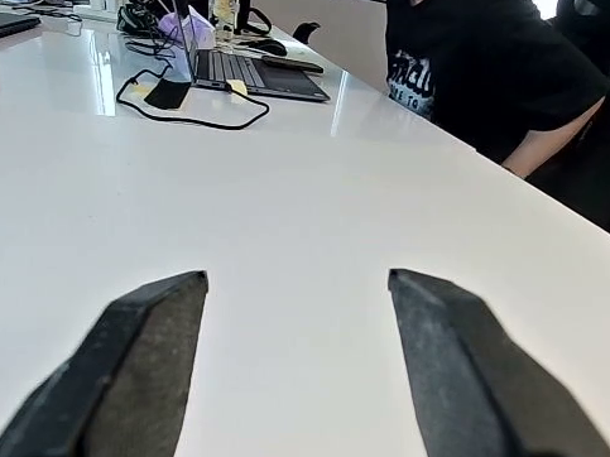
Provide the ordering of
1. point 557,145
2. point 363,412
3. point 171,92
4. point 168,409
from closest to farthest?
point 168,409 < point 363,412 < point 171,92 < point 557,145

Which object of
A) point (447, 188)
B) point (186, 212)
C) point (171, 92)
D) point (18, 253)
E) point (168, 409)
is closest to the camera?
point (168, 409)

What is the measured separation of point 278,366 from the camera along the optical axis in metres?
0.188

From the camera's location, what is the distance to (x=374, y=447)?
0.523 feet

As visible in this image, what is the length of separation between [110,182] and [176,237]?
100 mm

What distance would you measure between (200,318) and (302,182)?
0.302 meters

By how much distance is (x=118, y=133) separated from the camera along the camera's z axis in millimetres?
422

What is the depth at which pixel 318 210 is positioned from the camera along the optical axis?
0.345 metres

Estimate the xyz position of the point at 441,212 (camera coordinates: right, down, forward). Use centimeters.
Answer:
(13.7, -1.5, 38.4)

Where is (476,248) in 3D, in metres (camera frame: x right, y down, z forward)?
(0.150, 0.017, 0.333)

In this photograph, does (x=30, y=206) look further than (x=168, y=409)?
Yes

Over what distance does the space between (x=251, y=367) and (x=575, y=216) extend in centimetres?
42.1

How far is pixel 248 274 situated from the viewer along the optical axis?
0.816ft

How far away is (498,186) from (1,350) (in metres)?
0.500

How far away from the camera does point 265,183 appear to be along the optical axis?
1.229ft

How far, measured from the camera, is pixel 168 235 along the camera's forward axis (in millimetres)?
273

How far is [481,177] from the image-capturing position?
0.500 m

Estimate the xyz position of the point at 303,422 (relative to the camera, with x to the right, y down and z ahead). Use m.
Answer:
(-0.001, 0.086, 0.164)

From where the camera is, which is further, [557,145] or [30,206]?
[557,145]

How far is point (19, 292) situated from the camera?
20.4 centimetres

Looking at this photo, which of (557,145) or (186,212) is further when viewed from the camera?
(557,145)

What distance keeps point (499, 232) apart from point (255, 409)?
298 millimetres

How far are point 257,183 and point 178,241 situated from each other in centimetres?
12.4
